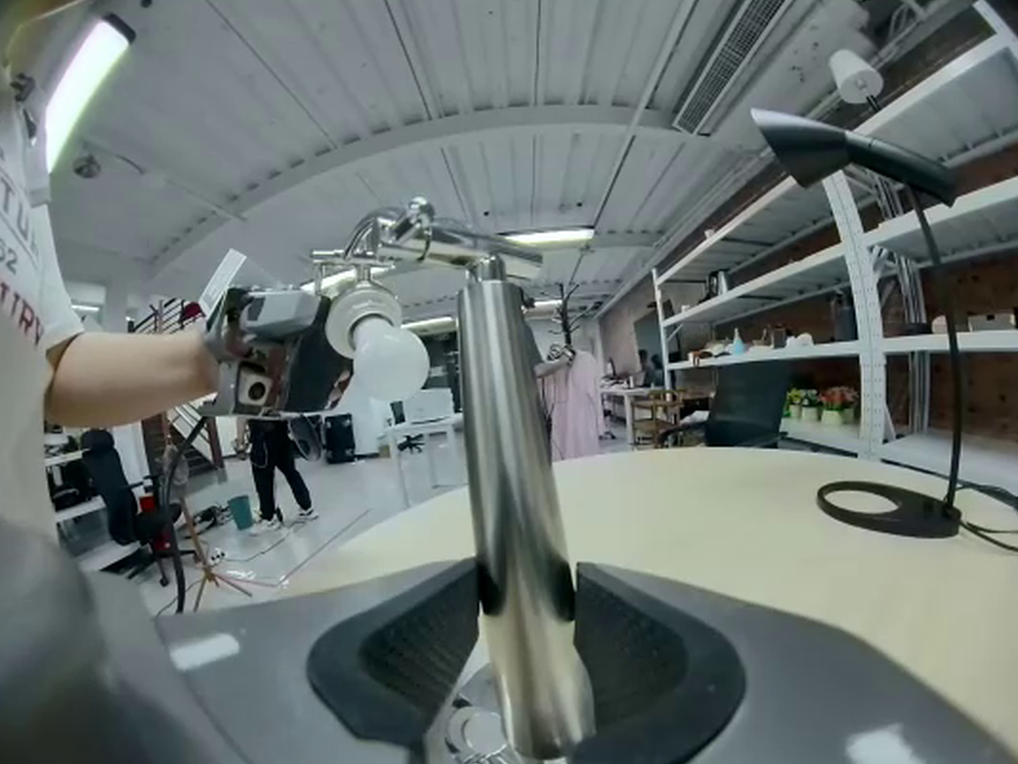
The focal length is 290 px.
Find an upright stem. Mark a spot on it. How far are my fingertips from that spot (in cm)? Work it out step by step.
Where the fingertips would meet: pixel (507, 559), depth: about 10.7 cm
Upright stem: pixel (518, 499), depth: about 8.3 cm
Forward = object depth - fingertip depth = 8.3 - 10.7 = -2.4 cm
Right of the fingertips: about 0.5 cm
Down from the fingertips: about -3.1 cm
Distance = sqrt(forward^2 + right^2 + down^2) = sqrt((-2.4)^2 + 0.5^2 + (-3.1)^2) = 4.0 cm
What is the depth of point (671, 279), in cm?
231.8
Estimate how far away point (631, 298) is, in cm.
412.6
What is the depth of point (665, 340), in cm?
250.1
